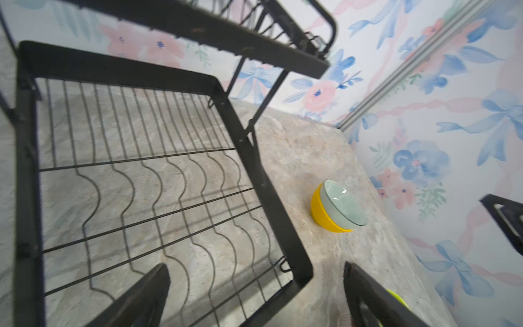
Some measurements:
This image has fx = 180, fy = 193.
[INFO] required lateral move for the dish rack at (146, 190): Left.
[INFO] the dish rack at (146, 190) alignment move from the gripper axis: Left 162 mm, down 60 mm.
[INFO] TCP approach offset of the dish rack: 160 mm.
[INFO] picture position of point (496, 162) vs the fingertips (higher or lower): Higher.
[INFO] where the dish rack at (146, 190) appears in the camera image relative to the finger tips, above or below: Above.
